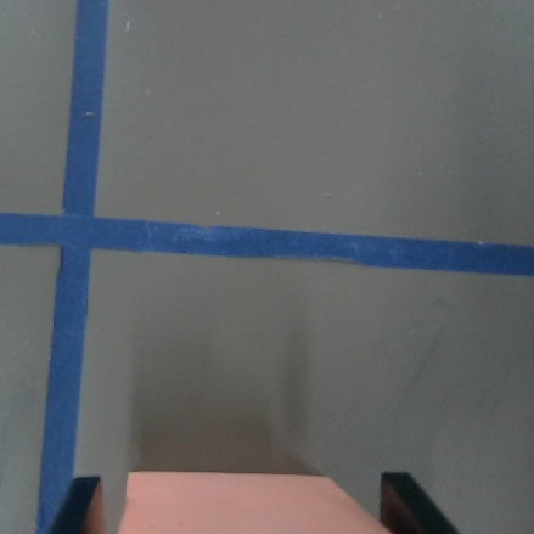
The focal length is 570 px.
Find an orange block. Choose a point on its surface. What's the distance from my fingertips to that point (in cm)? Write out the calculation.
Where the fingertips would meet: at (239, 497), depth ≈ 16.0 cm
Orange block: at (196, 528), depth ≈ 12.0 cm
Ahead = object depth - fingertip depth = 12.0 - 16.0 = -4.0 cm
Right of the fingertips ≈ -1.2 cm
Down from the fingertips ≈ -0.8 cm
Distance = sqrt(ahead^2 + right^2 + down^2) = sqrt((-4.0)^2 + (-1.2)^2 + (-0.8)^2) = 4.3 cm
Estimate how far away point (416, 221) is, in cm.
18.2
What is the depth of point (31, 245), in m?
0.175
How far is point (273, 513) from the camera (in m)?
0.132
